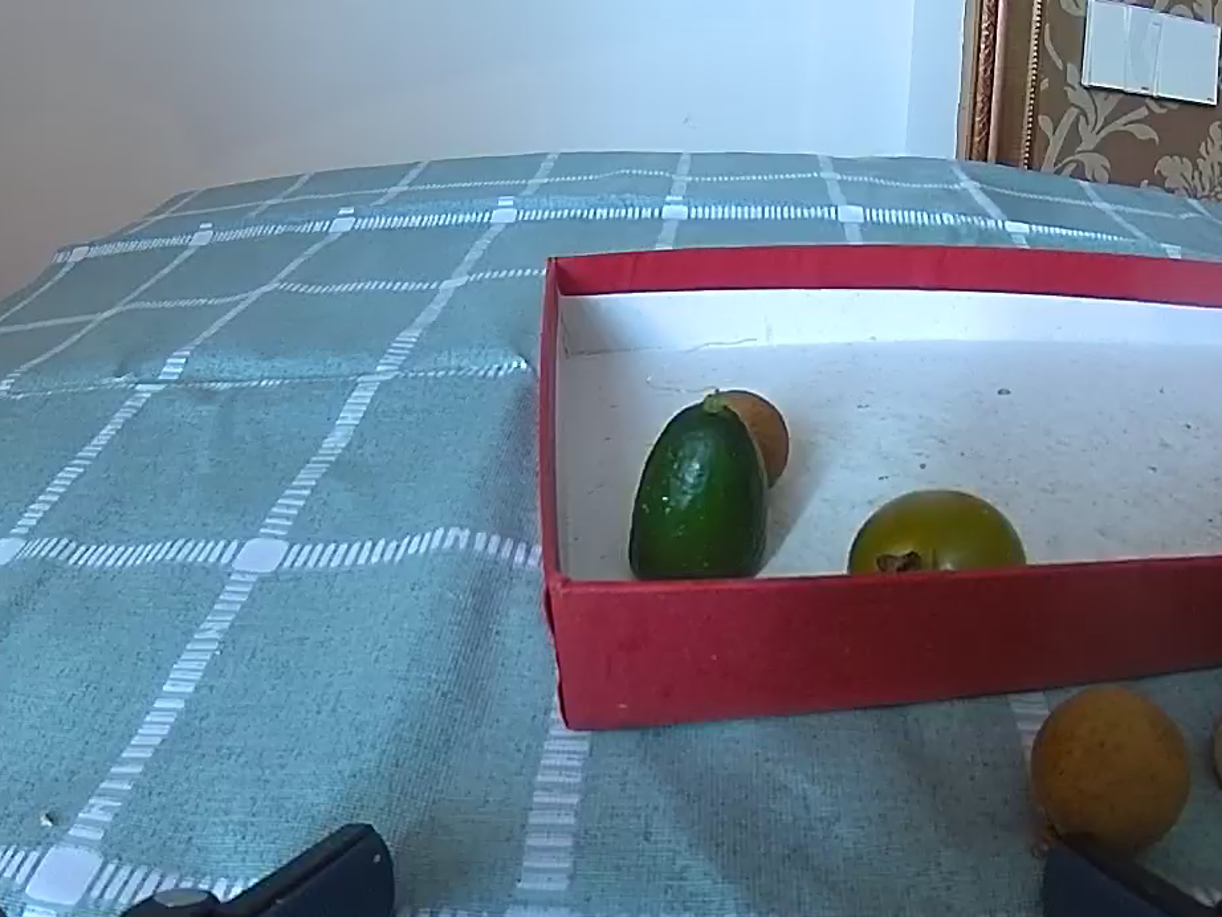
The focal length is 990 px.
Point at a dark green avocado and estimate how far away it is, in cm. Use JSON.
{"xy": [696, 494], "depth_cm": 20.1}
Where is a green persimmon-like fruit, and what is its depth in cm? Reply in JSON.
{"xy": [935, 537], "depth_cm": 18.1}
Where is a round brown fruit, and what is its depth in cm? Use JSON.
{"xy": [1111, 769], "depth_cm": 14.9}
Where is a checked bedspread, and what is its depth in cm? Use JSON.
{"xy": [82, 561], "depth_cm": 22.8}
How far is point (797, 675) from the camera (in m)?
0.177
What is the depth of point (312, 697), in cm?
18.9
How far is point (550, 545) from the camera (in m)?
0.173
